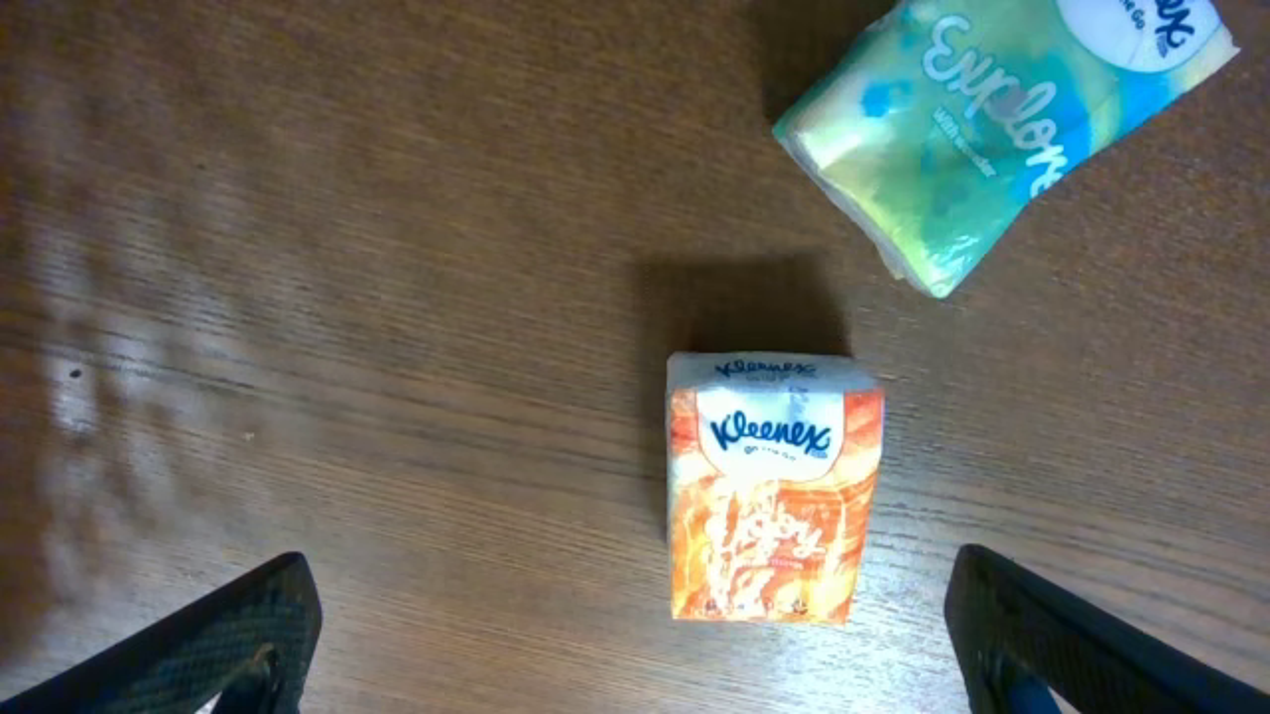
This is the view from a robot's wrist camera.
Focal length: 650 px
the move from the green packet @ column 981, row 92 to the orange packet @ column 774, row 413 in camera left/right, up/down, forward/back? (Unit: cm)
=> Left 3.6 centimeters, then down 6.6 centimeters, then forward 2.8 centimeters.
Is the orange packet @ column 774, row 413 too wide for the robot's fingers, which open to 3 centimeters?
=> Yes.
